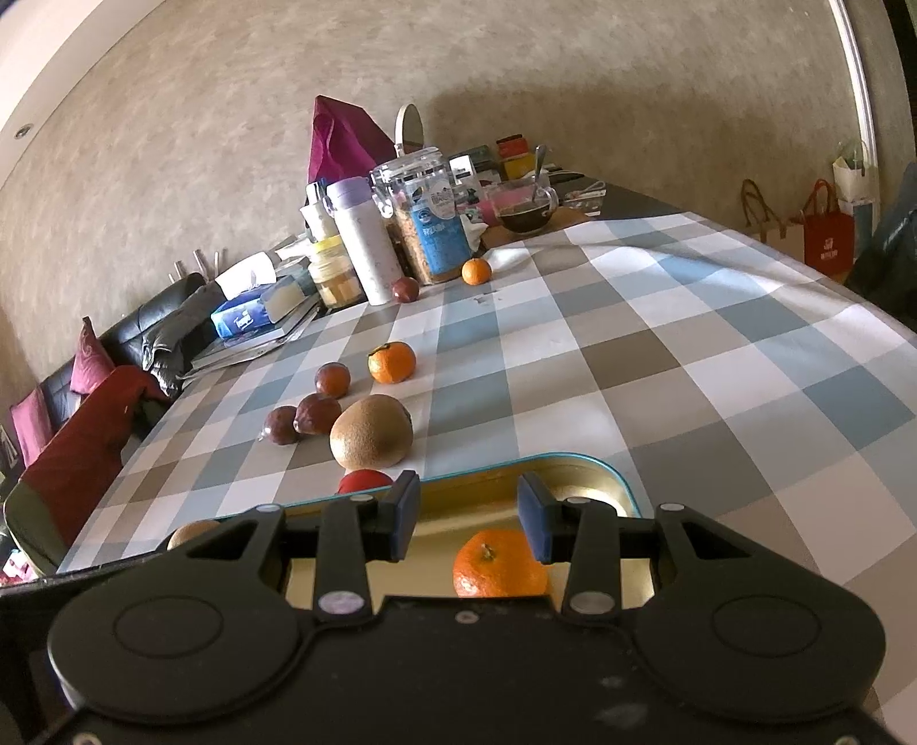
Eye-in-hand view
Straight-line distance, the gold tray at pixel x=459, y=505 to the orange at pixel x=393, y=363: 187 mm.
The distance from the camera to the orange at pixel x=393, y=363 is 379 mm.
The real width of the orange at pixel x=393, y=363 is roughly 44 mm.
